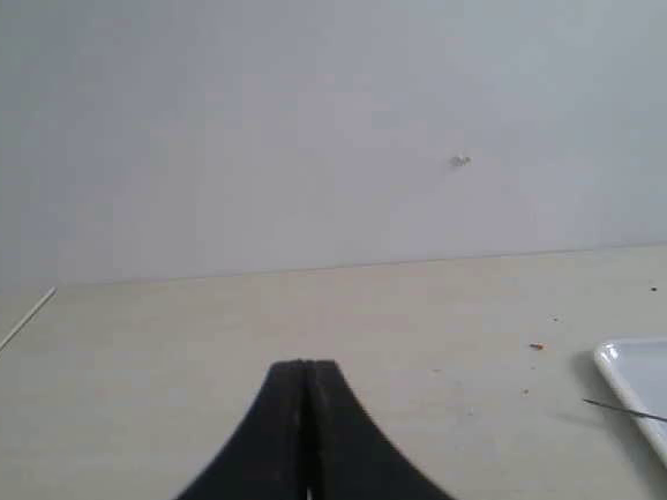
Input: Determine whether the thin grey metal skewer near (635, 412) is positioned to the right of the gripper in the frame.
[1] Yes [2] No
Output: 1
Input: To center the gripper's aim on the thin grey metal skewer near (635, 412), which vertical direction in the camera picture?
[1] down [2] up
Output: 1
